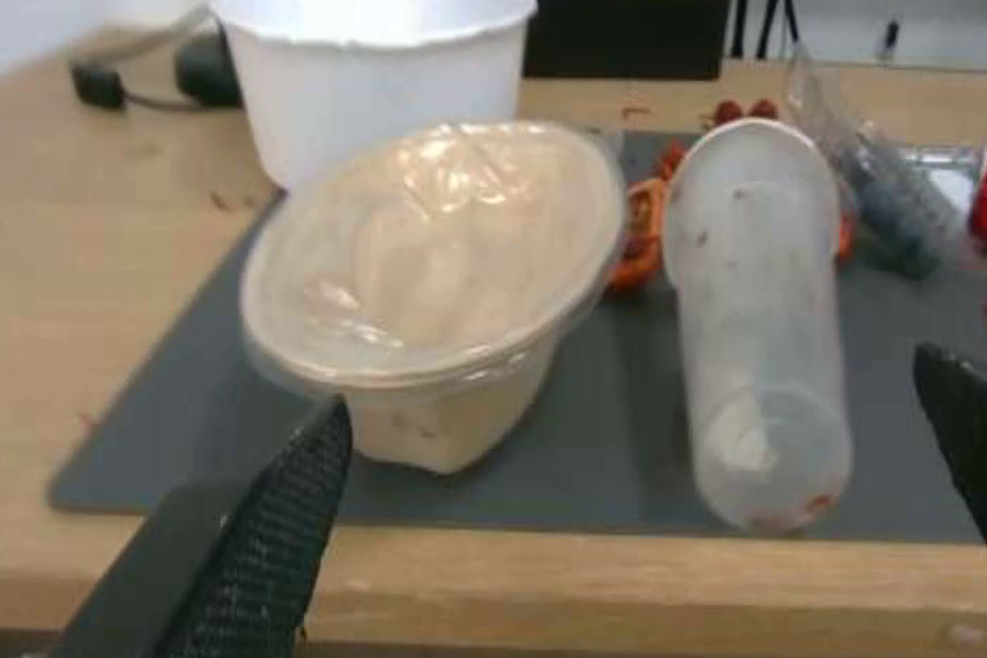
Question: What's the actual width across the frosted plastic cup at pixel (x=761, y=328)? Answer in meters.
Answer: It's about 0.063 m across.

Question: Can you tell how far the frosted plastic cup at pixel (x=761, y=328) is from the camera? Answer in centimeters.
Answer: Maybe 25.2 cm.

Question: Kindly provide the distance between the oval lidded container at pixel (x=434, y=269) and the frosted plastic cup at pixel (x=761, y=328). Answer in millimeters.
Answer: Best guess: 155 mm.

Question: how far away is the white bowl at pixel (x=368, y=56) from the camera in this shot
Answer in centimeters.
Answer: Maybe 39.6 cm.

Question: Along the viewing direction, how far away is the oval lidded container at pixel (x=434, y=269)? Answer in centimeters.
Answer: Estimated at 32.3 cm.

